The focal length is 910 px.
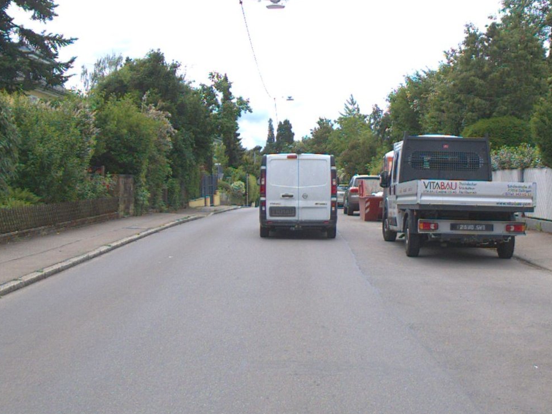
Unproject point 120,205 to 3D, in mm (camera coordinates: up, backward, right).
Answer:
(69, -30315, -5130)

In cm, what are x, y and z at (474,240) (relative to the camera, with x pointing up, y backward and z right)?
(-62, -1739, 382)

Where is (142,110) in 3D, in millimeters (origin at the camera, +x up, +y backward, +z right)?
(3671, -36420, -5322)

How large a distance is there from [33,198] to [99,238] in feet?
9.09

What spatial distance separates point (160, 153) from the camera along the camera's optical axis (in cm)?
3629

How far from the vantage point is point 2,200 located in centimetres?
1884

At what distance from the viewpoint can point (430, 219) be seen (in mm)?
16242

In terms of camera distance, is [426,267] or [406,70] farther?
[406,70]

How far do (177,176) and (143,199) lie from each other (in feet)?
35.0

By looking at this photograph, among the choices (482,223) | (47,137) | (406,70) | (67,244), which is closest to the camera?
(482,223)

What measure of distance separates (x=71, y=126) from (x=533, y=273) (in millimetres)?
13988

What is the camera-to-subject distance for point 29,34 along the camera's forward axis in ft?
98.7

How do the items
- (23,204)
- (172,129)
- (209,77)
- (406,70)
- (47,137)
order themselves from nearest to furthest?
1. (23,204)
2. (47,137)
3. (172,129)
4. (406,70)
5. (209,77)

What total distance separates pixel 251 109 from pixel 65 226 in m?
26.1

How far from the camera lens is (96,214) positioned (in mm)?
26721

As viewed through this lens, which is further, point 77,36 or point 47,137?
point 77,36

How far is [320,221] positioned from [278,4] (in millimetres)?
7987

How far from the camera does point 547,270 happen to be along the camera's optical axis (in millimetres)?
14399

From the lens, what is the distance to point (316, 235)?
21.6 meters

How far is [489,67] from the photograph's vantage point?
3213 cm

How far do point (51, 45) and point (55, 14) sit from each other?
1.03 m

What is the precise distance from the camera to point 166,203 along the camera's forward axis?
1567 inches

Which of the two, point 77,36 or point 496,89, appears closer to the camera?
point 77,36
